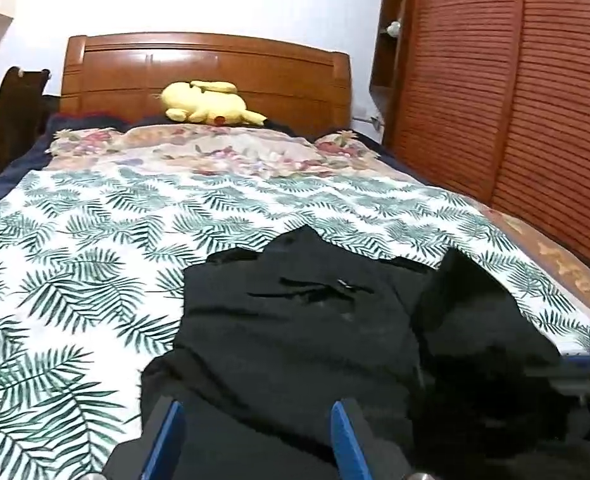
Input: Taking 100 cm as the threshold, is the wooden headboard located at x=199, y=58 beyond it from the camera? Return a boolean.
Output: true
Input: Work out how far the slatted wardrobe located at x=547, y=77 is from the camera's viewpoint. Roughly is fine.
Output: 92 cm
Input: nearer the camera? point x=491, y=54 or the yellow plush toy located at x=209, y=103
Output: point x=491, y=54
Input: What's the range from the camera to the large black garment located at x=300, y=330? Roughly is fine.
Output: 40 cm
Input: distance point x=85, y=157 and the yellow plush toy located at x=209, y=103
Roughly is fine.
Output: 63 cm
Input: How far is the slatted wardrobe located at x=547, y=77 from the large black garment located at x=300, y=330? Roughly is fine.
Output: 111 cm
